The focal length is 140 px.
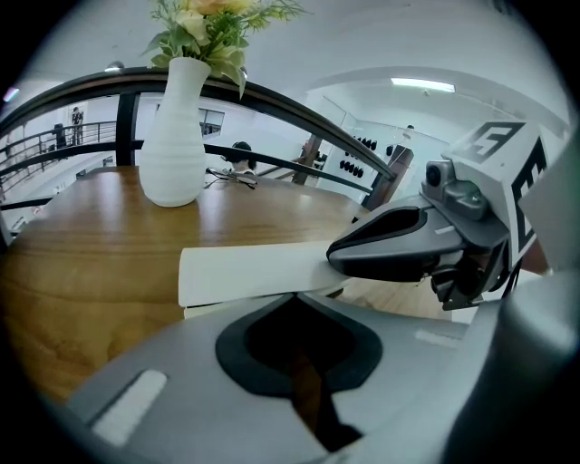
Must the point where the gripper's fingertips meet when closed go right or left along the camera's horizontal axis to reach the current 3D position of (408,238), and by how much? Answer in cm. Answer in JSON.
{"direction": "right", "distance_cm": 7.0}

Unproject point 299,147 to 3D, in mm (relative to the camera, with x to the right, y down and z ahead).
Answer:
(131, -1333, 2020)

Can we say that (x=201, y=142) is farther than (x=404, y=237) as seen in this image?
Yes

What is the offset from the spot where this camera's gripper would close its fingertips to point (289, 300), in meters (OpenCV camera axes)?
(-0.009, 0.001, -0.013)

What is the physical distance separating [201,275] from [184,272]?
1.8 centimetres

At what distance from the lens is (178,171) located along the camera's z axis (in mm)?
140

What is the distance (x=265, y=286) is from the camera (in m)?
0.111

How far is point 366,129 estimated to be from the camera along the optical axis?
2.865 m

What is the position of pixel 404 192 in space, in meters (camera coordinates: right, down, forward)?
(2.373, -0.769, 2.331)

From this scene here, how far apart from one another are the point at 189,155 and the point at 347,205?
508 millimetres

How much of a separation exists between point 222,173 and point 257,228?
211 millimetres

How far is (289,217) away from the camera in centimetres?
25.9

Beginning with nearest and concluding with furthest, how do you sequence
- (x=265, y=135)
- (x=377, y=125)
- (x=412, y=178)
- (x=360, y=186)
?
(x=360, y=186) → (x=265, y=135) → (x=412, y=178) → (x=377, y=125)

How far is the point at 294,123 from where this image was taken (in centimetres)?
43.0

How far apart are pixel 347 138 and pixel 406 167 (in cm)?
84.7

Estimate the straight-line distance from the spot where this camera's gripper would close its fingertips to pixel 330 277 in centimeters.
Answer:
3.7

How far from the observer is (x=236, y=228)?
17.9cm

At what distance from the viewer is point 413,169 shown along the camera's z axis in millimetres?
2120

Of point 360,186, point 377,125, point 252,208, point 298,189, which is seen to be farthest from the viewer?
point 377,125

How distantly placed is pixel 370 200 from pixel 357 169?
2.843m

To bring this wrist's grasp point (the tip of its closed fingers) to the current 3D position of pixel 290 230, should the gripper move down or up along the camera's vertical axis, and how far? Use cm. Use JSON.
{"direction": "up", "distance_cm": 5.1}

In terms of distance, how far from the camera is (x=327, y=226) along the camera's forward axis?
0.283 meters

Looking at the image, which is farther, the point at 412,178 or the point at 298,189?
the point at 412,178

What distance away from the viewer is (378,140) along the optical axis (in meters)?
2.673

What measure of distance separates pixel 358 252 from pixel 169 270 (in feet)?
0.534

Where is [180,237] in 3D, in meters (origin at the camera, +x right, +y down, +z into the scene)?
(-0.125, 0.010, 0.130)

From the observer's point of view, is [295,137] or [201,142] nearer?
[201,142]
